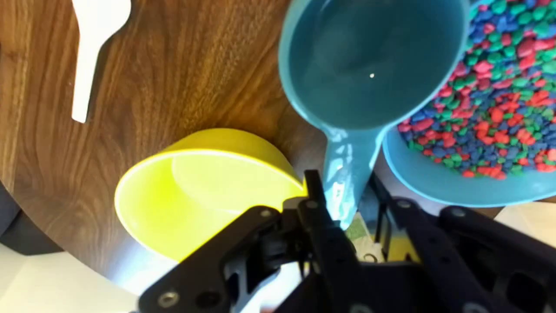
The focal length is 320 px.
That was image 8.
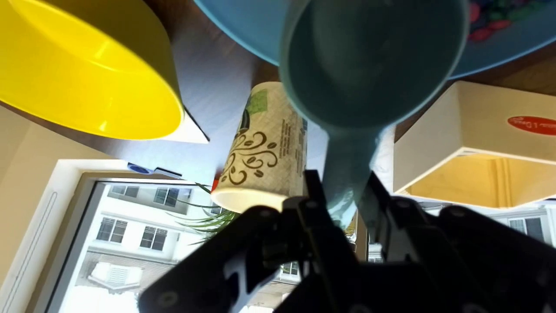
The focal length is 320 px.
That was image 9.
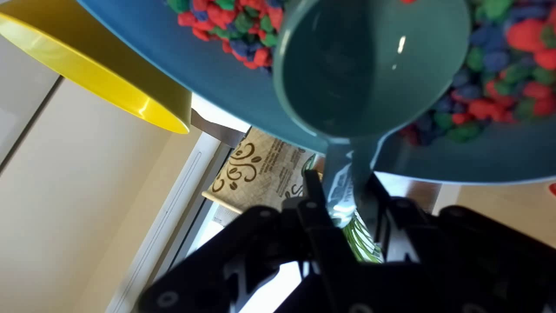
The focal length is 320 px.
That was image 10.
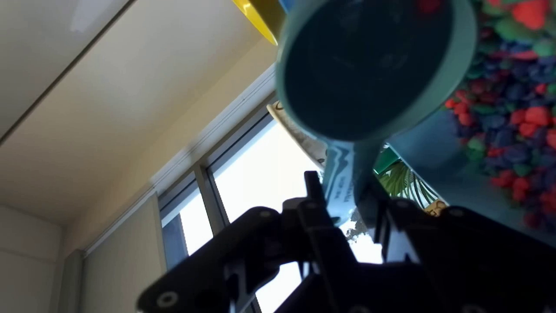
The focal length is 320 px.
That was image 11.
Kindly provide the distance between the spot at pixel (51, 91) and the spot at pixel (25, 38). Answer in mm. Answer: 230 mm
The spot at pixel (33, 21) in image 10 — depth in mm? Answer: 204 mm
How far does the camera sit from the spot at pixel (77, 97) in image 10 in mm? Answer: 1403 mm
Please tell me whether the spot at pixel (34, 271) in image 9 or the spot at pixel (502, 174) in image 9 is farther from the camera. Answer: the spot at pixel (34, 271) in image 9
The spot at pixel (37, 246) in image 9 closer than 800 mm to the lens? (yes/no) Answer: no
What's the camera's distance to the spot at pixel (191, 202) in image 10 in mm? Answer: 1673 mm
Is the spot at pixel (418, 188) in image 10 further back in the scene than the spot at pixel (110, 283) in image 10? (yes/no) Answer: no
